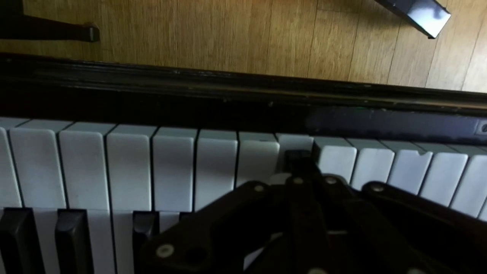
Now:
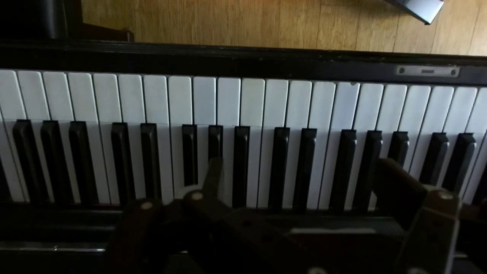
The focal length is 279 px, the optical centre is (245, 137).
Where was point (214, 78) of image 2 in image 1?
[192, 139]
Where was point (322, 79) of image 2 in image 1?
[366, 137]
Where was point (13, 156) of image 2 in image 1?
out of view
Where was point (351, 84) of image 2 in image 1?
[419, 153]
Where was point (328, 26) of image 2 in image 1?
[324, 34]
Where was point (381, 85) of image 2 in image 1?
[463, 154]
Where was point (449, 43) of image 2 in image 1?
[449, 59]
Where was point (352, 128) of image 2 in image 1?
hidden
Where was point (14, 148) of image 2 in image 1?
out of view
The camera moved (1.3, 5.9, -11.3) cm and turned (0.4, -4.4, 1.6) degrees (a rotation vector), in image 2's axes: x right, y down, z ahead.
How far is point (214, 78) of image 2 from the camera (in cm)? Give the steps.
Match in image 1: (192, 139)
Lens distortion: small
With the camera's turn undone = (192, 139) rotated by (-0.4, 4.4, -1.6) degrees = (214, 142)
Parallax in y = 142 - 78 = 64 px
Pixels from centre = 142 - 137 = 5 px
Depth = (focal length × move down - pixels from centre × move ahead) / parallax = (279 × 5.9 - 5 × (-11.3)) / 64 = (1646.1 - (-56.5)) / 64 = 1702.6 / 64 = 26.6 cm
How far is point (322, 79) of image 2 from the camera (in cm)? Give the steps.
Match in image 1: (366, 137)
Lens distortion: small
With the camera's turn undone = (366, 137) rotated by (-0.4, 4.4, -1.6) degrees = (392, 135)
Parallax in x = 392 - 322 = 70 px
Pixels from centre = 392 - 245 = 147 px
Depth = (focal length × move right - pixels from centre × move ahead) / parallax = (279 × 1.3 - 147 × (-11.3)) / 70 = (362.7 - (-1661.1)) / 70 = 2023.8 / 70 = 28.9 cm
